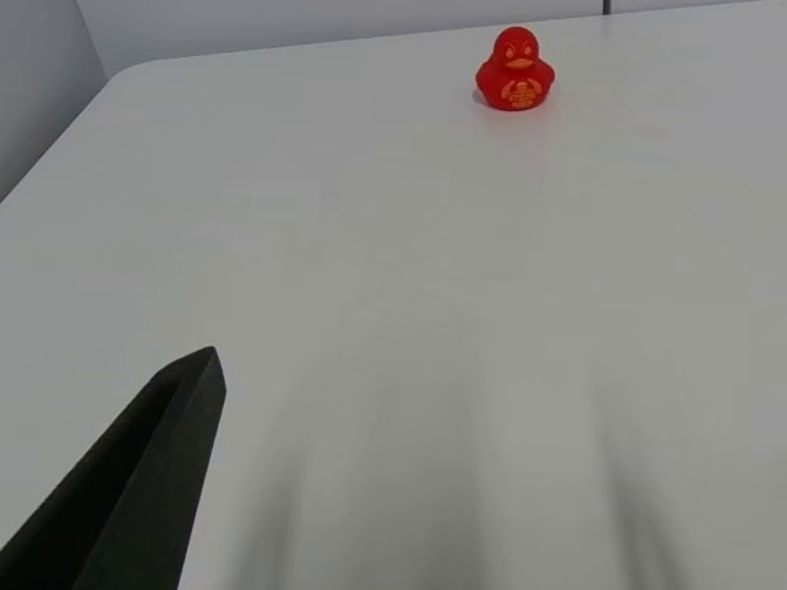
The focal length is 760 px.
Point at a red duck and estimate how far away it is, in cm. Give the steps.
Pixel: (514, 76)
Endpoints: (495, 42), (531, 107)
Span in pixels = √((531 - 495)² + (107 - 42)²) = 74 px
True span ≈ 4.2 cm
Depth = focal length · true span / span in pixels = 760 · 4.2 / 74 = 43.1 cm
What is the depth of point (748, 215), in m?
0.337
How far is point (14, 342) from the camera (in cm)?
31.5
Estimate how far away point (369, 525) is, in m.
0.226
